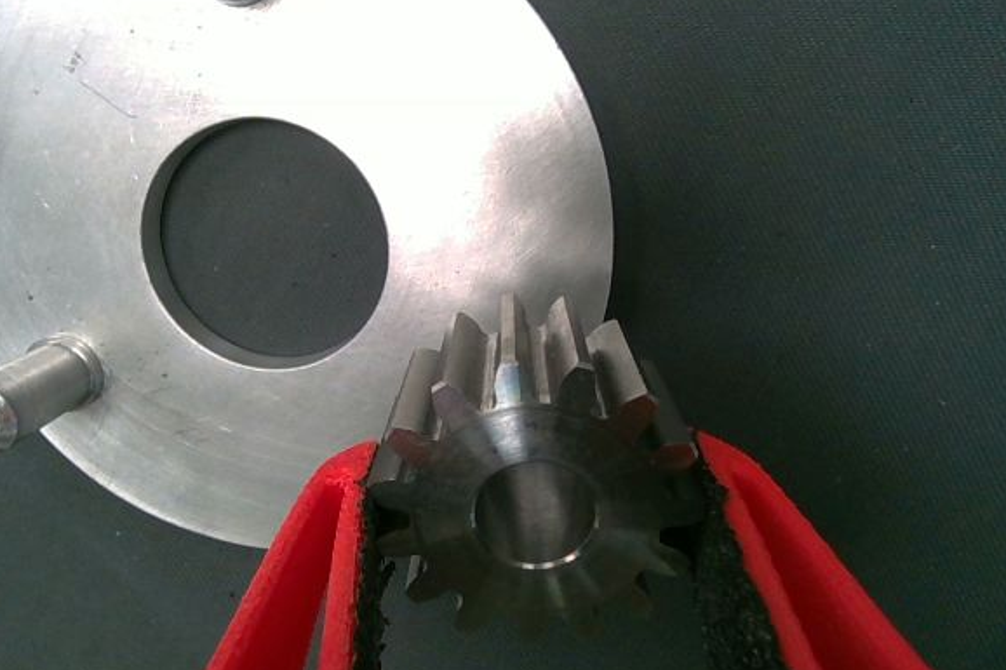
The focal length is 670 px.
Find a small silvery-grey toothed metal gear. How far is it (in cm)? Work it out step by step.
Pixel: (528, 477)
Endpoints: (375, 462), (693, 462)
Size in pixels = 693 - 375 = 318 px
Physical size: about 3.8 cm
Distance = focal length * physical size / size in pixels = 670 * 3.8 / 318 = 8.0 cm
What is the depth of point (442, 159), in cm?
12.3
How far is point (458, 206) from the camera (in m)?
0.125
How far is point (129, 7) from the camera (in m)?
0.120
